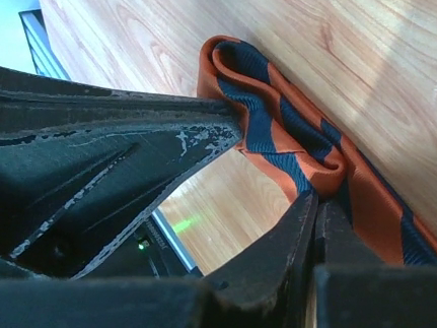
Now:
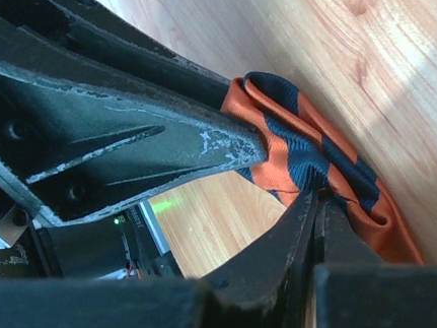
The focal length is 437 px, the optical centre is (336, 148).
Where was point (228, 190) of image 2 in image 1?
[234, 190]
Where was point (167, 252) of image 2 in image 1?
[194, 268]
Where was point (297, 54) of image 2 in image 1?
[266, 36]
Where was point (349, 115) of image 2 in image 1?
[324, 83]
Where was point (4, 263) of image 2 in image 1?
hidden
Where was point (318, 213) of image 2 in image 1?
on the gripper
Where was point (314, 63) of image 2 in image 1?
[283, 40]
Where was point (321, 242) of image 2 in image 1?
on the gripper
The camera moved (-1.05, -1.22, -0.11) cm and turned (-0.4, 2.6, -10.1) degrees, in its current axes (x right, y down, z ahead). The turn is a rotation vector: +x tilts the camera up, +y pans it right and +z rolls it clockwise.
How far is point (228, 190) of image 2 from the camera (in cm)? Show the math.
In image 1: (234, 190)
Lens distortion: small
Corrected for the turn = (234, 190) rotated by (0.4, -2.6, 10.1) degrees = (207, 167)
Parallax in y = 167 - 190 = -23 px
Pixels from centre = 167 - 148 = 19 px
Depth = (focal length * move down - pixels from centre * move ahead) / parallax = (437 * (-1.22) - 19 * (-0.11)) / (-23) = (-533.14 - (-2.09)) / (-23) = -531.05 / (-23) = 23.1 cm
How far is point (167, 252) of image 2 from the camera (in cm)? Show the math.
In image 1: (194, 268)
Lens distortion: small
Corrected for the turn = (194, 268) rotated by (0.4, -2.6, 10.1) degrees = (153, 238)
Parallax in x = 153 - 167 = -14 px
Pixels from centre = 153 - 336 = -183 px
Depth = (focal length * move right - pixels from centre * move ahead) / parallax = (437 * (-1.05) - (-183) * (-0.11)) / (-14) = (-458.85 - 20.13) / (-14) = -478.98 / (-14) = 34.2 cm
